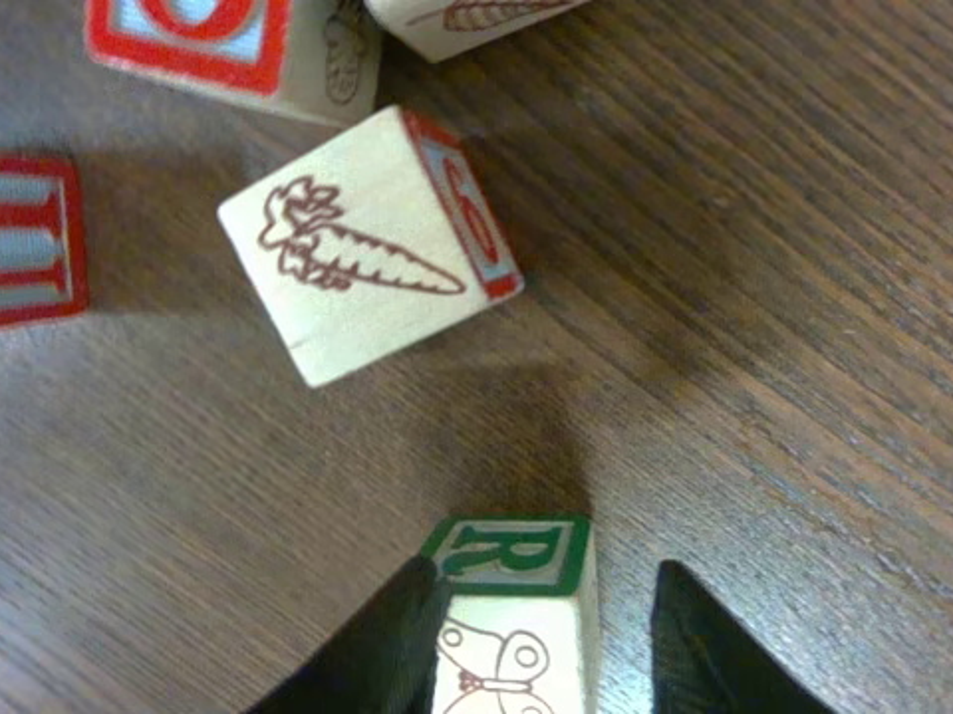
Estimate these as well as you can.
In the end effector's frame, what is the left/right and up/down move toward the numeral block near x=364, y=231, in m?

Left by 0.024 meters and up by 0.050 meters

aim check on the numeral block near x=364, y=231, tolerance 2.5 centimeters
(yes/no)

No

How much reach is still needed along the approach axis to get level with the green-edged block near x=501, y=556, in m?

0.013 meters

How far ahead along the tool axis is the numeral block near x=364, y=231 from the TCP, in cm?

1.5 centimeters

